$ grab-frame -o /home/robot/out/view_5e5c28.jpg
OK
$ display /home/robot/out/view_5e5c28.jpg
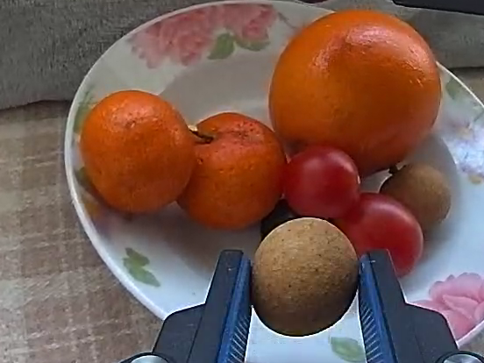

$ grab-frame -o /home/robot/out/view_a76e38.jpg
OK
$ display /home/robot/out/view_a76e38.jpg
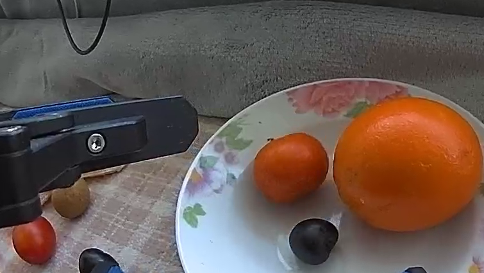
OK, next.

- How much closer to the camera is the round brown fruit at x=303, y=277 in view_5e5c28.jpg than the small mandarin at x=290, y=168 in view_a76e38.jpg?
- 9.1 cm.
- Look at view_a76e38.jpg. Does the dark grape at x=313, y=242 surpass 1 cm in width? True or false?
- True.
